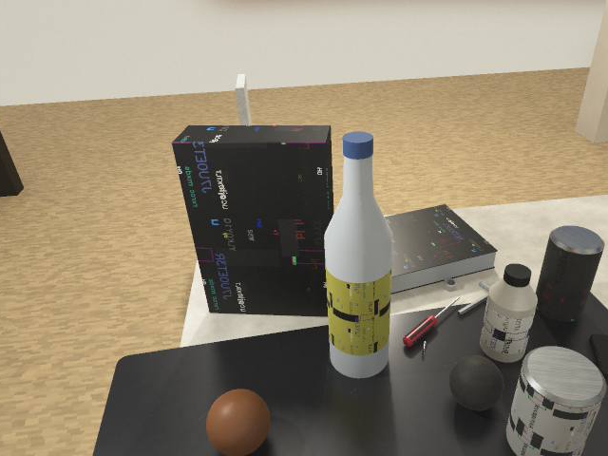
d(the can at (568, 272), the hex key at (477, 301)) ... 13.3 centimeters
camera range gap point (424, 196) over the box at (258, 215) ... 216.7 centimeters
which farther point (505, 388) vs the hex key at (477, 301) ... The hex key at (477, 301)
